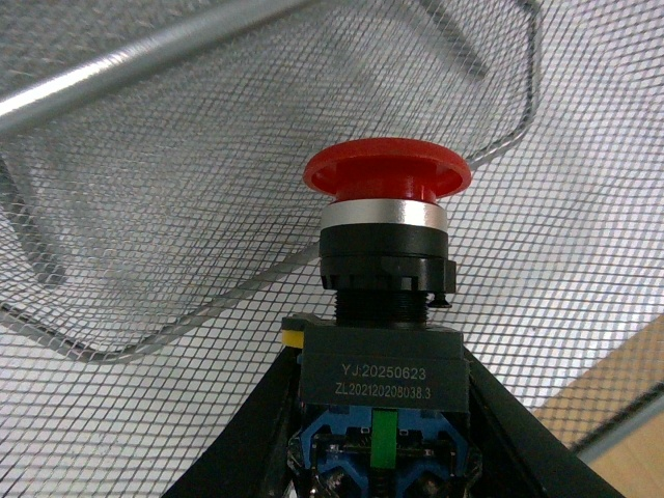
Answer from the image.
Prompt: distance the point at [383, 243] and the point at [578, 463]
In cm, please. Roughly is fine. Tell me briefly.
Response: It's about 5 centimeters.

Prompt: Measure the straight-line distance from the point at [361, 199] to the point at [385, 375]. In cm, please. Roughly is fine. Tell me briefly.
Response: Roughly 3 centimeters.

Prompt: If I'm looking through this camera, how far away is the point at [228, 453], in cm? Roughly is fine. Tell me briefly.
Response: Depth: 6 centimeters.

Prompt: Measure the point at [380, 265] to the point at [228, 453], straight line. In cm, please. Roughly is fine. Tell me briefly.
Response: ~4 centimeters

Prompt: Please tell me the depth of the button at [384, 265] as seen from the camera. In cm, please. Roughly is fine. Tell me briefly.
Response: The button at [384, 265] sits about 8 centimeters away.

